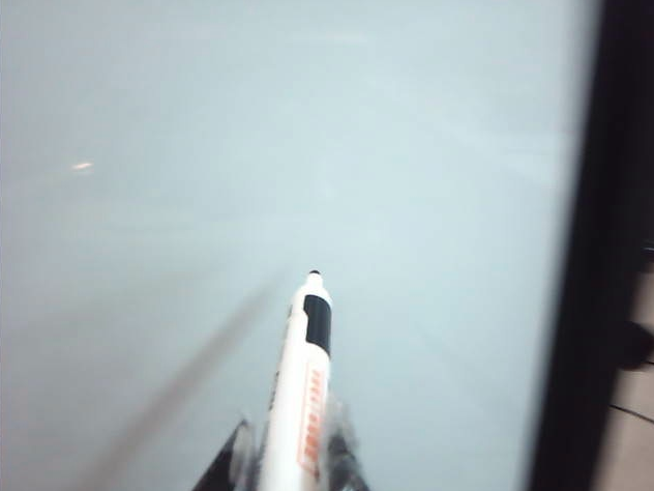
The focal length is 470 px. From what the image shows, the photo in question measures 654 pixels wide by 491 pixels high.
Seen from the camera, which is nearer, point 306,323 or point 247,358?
point 306,323

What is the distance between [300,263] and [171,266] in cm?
6.3

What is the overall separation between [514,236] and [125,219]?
0.184 m

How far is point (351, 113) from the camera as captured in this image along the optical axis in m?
0.207

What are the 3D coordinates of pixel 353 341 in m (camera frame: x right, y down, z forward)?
(0.014, 0.050, 0.243)

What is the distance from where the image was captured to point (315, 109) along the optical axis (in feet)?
0.679

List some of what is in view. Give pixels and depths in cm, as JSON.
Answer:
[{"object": "pen", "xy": [302, 392], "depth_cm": 11.1}, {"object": "whiteboard", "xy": [255, 153], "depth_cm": 21.1}]

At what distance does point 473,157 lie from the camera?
210 millimetres

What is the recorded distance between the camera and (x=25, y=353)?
0.251 meters

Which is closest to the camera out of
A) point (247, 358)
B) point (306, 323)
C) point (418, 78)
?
point (306, 323)

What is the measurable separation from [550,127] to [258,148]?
0.128 meters

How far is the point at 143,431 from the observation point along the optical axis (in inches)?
10.29

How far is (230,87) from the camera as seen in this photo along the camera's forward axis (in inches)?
8.15

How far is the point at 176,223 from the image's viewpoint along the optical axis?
0.743ft

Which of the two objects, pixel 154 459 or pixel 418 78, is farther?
pixel 154 459

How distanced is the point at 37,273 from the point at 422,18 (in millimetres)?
215

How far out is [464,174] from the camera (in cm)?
21.3

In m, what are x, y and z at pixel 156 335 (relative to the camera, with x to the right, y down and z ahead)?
(-0.088, 0.046, 0.245)
